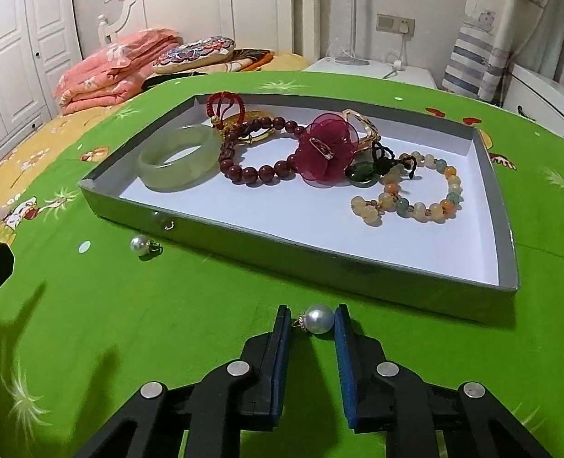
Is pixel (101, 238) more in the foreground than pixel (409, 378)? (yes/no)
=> No
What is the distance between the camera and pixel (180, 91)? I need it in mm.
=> 416 mm
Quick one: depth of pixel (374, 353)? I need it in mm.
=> 81 mm
